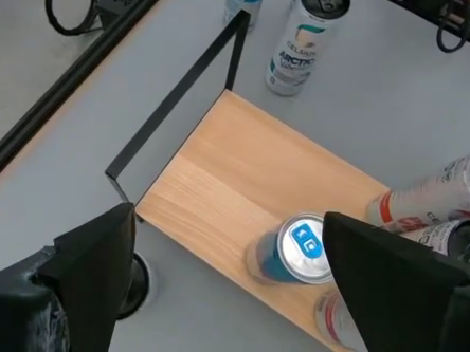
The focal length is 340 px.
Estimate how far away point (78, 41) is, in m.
1.495
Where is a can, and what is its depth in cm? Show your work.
Position in the image: (320, 8)
Opposite edges: (287, 27), (325, 49)
Size in pixels = sqrt((325 - 287)^2 + (49 - 27)^2) = 44 px
True size: about 5.1 cm
Distance from the camera = focal length * true size / size in pixels = 340 * 5.1 / 44 = 39.4 cm
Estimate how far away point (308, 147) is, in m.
0.421
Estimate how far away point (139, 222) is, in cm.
42.1
